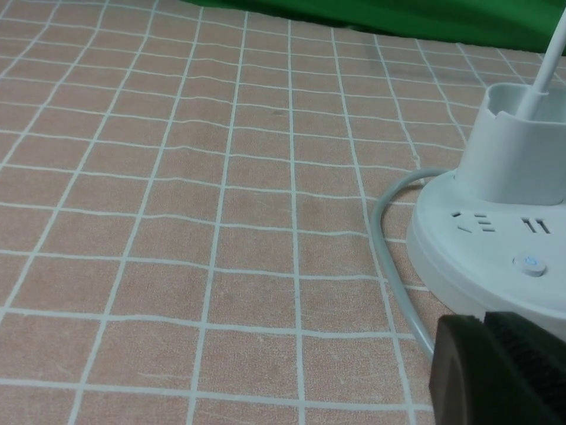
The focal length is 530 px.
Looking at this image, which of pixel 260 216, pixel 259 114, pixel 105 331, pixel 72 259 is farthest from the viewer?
pixel 259 114

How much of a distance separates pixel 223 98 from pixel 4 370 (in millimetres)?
293

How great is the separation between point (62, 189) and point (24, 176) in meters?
0.030

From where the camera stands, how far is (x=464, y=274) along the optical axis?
0.283 meters

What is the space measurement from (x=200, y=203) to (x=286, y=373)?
13.8cm

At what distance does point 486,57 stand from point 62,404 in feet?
1.818

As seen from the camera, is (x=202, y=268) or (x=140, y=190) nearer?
(x=202, y=268)

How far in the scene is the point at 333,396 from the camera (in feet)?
0.813

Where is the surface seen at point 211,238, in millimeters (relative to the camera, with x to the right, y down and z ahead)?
(-43, 16, 324)

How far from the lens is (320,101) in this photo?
484 millimetres

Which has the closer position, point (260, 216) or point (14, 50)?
point (260, 216)

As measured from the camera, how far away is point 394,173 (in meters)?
0.400

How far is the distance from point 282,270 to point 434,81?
1.057ft

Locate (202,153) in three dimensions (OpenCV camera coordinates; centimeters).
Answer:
(-6.0, -4.4, 39.7)

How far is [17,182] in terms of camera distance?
34.8cm

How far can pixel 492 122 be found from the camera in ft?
0.997

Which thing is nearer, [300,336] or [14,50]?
[300,336]

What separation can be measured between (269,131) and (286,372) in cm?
22.6

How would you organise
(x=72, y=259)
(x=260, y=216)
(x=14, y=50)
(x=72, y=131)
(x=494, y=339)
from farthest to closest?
(x=14, y=50), (x=72, y=131), (x=260, y=216), (x=72, y=259), (x=494, y=339)

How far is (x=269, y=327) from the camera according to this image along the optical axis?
0.902 ft

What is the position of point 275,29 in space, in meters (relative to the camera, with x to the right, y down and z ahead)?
(-0.008, -0.206, 0.605)

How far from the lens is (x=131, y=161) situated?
37.9cm

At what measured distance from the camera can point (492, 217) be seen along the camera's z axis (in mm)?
317
